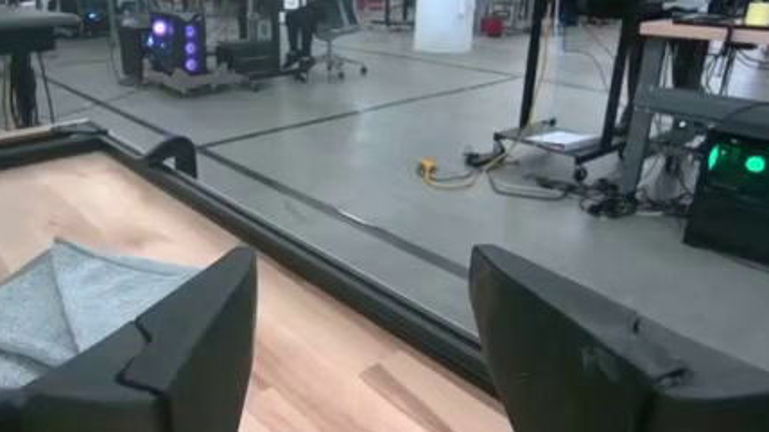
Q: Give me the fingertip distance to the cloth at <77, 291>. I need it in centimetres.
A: 37.1
